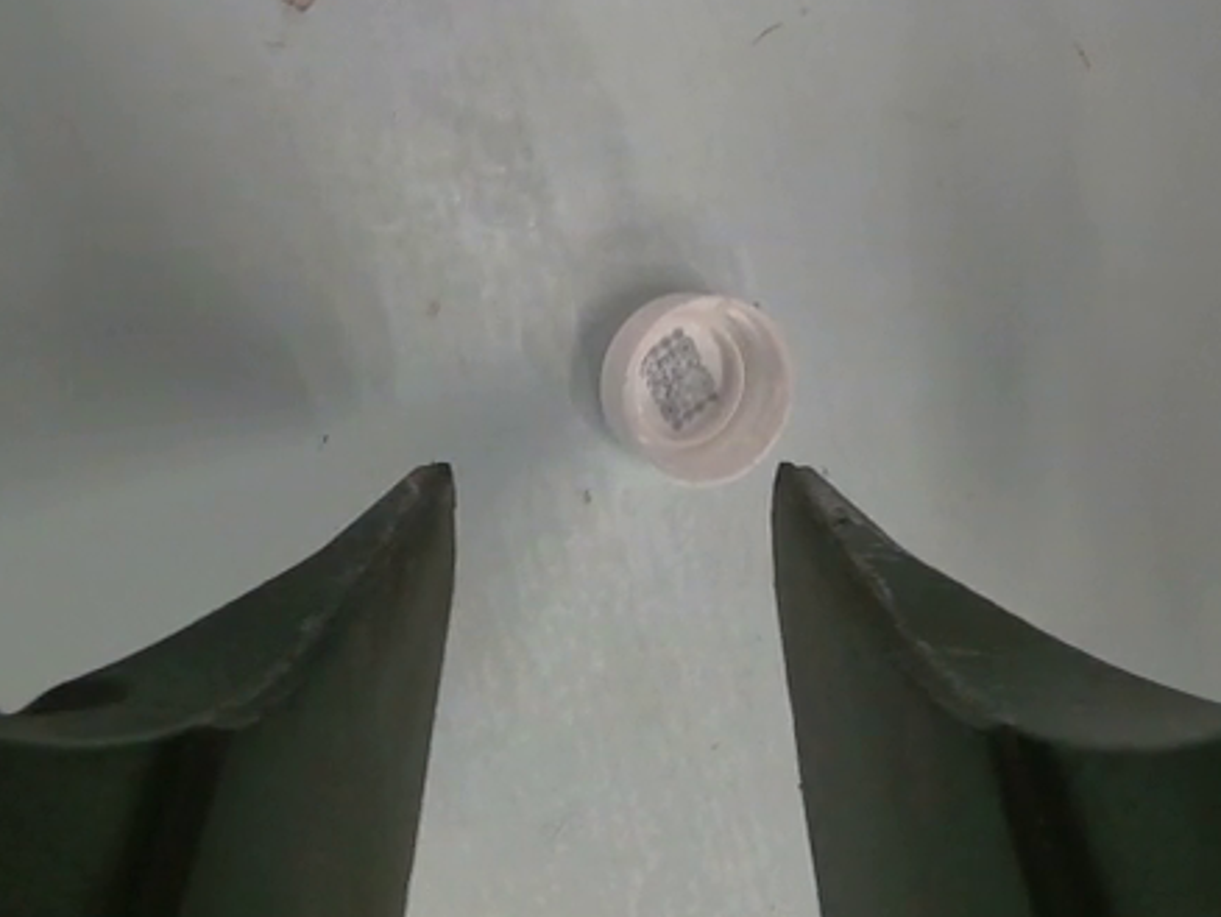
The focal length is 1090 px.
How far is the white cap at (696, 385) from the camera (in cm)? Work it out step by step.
Physical size ≈ 3.0 cm
Opposite edges: (696, 296), (696, 483)
Apparent size = 483 − 296 = 187 px
Distance = focal length × physical size ÷ apparent size = 1090 × 3.0 ÷ 187 = 17.5 cm
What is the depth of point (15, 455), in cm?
14.1
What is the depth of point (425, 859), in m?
0.177
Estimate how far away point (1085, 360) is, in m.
0.220
